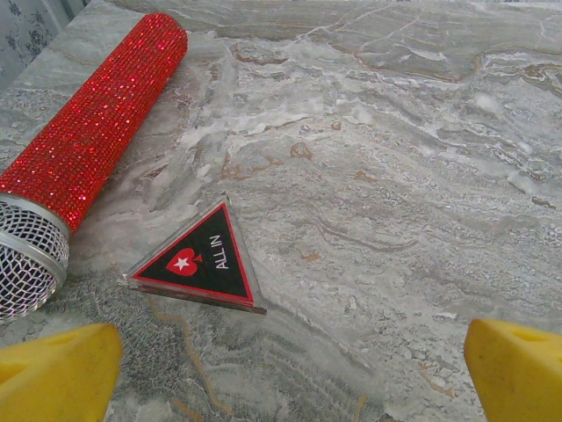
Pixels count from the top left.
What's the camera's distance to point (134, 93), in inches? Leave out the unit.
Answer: 8.3
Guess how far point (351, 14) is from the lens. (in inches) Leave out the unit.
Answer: 13.0
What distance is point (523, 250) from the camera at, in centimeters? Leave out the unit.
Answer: 17.1
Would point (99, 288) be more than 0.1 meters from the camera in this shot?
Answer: Yes
